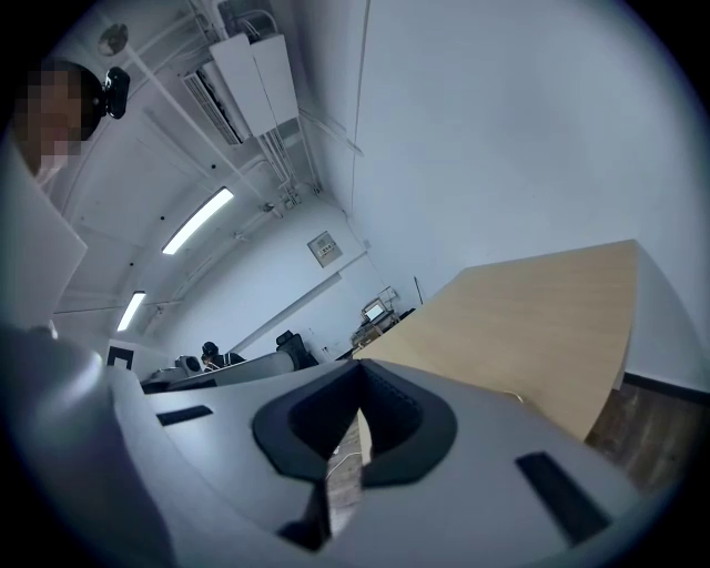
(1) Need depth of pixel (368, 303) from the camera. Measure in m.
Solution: 3.246
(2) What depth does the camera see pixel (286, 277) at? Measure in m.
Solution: 3.249
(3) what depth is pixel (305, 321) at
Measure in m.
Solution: 3.288
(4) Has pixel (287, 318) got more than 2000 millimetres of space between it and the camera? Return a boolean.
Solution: true
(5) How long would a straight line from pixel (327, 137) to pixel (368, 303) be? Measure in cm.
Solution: 275.9
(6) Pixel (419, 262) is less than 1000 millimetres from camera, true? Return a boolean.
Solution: false
